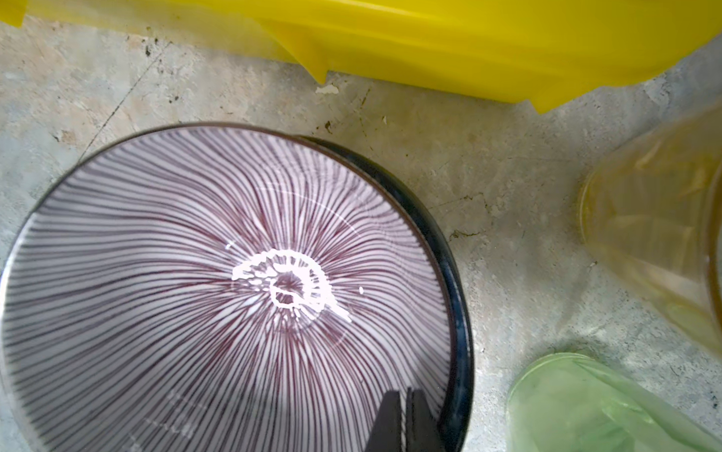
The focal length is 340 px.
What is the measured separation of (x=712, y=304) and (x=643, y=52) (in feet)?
0.177

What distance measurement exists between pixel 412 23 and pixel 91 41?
0.648 ft

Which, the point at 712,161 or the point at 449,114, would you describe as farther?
the point at 449,114

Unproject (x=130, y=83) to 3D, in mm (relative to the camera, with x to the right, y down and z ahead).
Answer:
(-116, -69, 188)

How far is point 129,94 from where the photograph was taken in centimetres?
18.9

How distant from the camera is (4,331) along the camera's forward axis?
10.0 centimetres

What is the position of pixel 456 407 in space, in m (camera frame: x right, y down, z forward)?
(0.025, 0.044, 0.086)

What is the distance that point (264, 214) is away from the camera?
11.9 centimetres

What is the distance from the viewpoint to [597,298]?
0.504 ft

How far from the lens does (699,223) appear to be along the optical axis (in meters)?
0.067

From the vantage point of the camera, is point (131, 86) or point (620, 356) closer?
point (620, 356)

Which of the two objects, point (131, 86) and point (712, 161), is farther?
point (131, 86)

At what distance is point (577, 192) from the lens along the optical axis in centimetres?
15.1

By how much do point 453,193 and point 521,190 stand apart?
3.3 centimetres

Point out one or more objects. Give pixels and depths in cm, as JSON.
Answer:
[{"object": "purple-striped bowl", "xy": [220, 310], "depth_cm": 13.2}, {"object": "green cup", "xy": [609, 440], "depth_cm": 9.5}]

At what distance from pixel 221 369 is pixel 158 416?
0.021 meters

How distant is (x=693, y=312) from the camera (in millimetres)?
74

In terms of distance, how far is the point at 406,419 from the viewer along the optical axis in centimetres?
8.1
